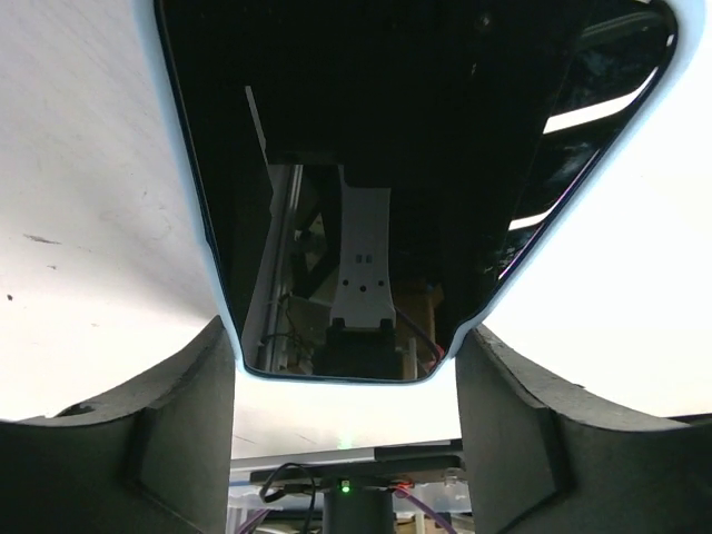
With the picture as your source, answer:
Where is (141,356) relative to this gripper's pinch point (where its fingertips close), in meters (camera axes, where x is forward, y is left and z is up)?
(0.026, 0.086, -0.016)

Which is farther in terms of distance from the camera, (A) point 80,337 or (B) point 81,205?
(A) point 80,337

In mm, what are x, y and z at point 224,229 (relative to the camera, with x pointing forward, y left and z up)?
(95, 29, 10)

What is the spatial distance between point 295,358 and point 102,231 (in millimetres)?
64

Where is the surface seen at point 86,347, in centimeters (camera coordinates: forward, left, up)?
(16.7, 10.5, -2.8)

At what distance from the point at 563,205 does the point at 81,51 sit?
0.089 m

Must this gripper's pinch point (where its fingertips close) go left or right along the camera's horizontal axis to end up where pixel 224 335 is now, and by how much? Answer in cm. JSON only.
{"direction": "left", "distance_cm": 3.5}

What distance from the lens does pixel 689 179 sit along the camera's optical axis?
91 millimetres

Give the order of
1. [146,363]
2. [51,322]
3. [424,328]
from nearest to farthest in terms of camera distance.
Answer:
[424,328], [51,322], [146,363]

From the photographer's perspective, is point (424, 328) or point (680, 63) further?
point (424, 328)

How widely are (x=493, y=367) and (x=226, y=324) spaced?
2.85 inches

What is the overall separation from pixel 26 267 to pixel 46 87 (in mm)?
68

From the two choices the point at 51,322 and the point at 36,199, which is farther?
the point at 51,322

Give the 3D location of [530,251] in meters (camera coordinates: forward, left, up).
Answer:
(0.101, -0.040, 0.005)

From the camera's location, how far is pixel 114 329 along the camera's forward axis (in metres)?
0.153

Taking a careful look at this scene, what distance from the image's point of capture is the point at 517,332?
157 millimetres

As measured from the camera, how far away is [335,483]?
378mm

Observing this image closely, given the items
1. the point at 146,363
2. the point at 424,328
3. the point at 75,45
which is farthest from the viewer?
the point at 146,363

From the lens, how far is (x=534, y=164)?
0.080 metres

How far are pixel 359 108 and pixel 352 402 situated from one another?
0.587 feet

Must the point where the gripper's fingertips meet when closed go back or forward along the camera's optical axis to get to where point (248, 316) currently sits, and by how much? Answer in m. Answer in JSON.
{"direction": "back", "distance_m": 0.029}

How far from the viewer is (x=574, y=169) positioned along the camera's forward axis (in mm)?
82

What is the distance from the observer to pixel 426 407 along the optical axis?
23.8 cm

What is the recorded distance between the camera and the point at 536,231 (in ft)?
0.312

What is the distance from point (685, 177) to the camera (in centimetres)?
9.0

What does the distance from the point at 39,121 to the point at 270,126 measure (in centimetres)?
4.2

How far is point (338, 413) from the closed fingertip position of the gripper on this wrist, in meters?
0.113
